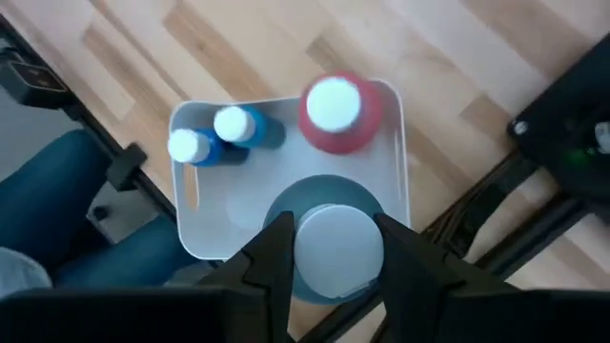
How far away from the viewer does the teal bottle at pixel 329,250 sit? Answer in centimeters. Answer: 9.2 cm
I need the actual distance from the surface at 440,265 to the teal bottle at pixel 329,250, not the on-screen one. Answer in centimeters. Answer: 3.3 cm
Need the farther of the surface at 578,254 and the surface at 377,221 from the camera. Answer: the surface at 578,254
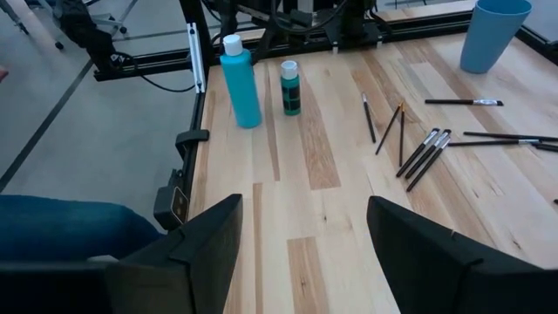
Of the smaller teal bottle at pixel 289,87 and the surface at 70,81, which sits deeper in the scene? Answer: the surface at 70,81
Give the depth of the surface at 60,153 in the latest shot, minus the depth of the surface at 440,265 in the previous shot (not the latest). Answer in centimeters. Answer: 171.0 cm
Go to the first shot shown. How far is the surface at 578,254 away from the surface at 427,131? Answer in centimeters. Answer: 16.8 cm
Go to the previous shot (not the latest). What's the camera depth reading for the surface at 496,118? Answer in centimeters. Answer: 29.1 cm
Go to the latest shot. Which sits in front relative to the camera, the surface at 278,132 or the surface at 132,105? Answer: the surface at 278,132
